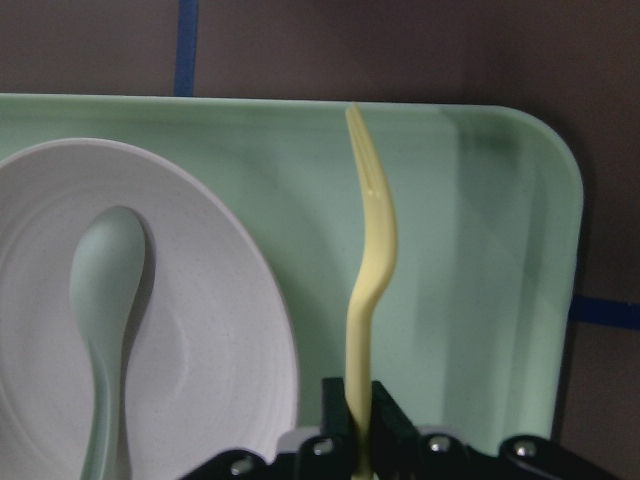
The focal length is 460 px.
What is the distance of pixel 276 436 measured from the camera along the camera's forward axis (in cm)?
19.0

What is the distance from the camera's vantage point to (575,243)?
16.9 cm

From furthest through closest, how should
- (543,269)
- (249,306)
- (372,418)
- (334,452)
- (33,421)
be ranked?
1. (33,421)
2. (249,306)
3. (543,269)
4. (372,418)
5. (334,452)

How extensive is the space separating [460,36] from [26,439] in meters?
0.279

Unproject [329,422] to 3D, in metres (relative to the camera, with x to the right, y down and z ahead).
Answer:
(0.002, 0.050, 0.128)

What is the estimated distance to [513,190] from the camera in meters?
0.174

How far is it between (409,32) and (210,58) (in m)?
0.086

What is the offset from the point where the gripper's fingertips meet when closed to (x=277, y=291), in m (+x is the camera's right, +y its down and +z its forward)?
(-0.029, -0.038, 0.020)

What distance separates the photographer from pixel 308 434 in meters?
0.129

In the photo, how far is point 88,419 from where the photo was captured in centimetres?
22.7

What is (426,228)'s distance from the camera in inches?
7.24

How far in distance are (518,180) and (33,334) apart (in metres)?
0.235

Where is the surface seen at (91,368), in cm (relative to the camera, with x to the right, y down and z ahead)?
(-10.6, 5.8, 21.3)

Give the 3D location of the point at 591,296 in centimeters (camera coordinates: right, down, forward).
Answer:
(10.1, 2.0, 17.3)

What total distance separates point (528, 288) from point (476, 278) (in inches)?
0.75

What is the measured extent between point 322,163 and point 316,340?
0.075m

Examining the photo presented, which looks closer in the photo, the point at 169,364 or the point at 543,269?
the point at 543,269

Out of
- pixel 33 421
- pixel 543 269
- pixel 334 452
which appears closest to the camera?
pixel 334 452

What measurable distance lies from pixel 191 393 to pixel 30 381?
0.302 feet

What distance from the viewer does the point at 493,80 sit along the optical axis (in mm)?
175

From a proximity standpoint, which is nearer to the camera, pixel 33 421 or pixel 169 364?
pixel 169 364

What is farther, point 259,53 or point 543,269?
point 259,53

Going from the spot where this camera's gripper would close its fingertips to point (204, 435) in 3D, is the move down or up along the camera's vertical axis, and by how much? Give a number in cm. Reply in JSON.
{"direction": "down", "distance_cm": 2.9}

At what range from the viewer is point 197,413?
8.20 inches

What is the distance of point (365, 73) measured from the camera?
0.187 m

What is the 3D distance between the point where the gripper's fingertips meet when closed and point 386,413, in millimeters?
30

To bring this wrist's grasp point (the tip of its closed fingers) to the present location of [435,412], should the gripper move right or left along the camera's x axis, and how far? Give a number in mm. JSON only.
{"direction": "right", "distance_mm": 34}
